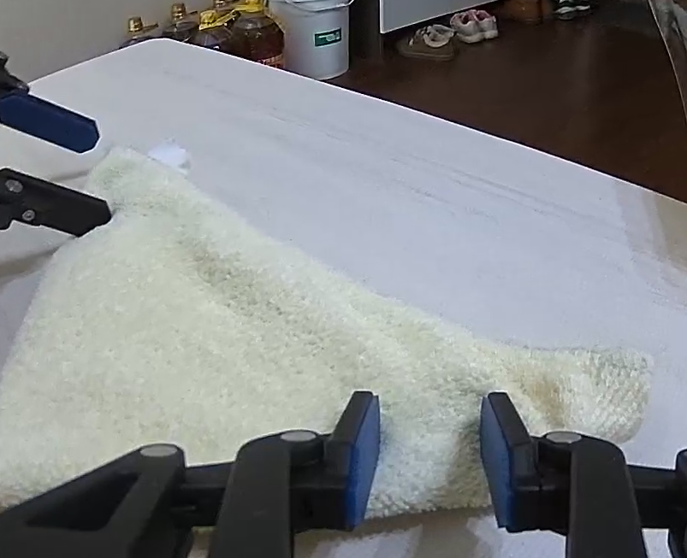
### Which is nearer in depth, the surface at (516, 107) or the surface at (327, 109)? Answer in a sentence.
Of the surface at (516, 107) and the surface at (327, 109), the lower depth value goes to the surface at (327, 109).

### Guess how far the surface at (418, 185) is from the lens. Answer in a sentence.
The estimated depth of the surface at (418, 185) from the camera is 29.0 cm.

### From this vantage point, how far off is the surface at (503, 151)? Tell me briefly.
The surface at (503, 151) is at a depth of 31.2 cm.

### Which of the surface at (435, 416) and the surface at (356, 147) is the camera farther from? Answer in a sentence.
Of the surface at (435, 416) and the surface at (356, 147), the more distant from the viewpoint is the surface at (356, 147).

